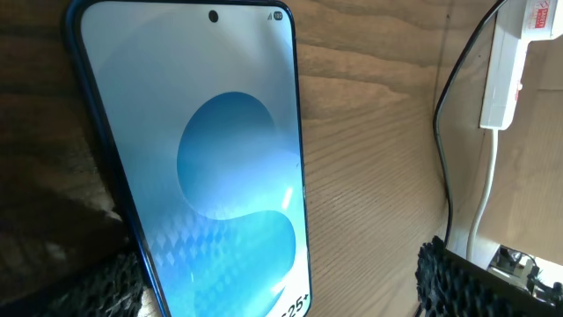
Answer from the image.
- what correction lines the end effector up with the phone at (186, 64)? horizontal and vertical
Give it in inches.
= 1.2 to the left, 2.3 up
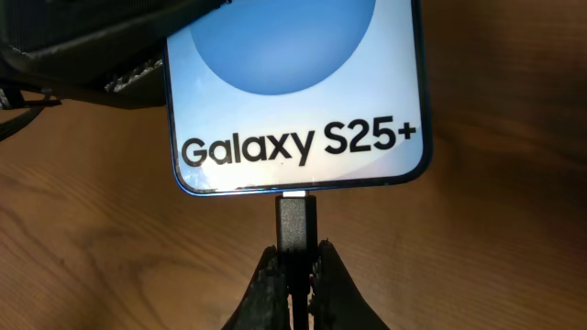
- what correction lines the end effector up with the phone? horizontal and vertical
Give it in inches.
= 0.1 to the right, 2.3 up
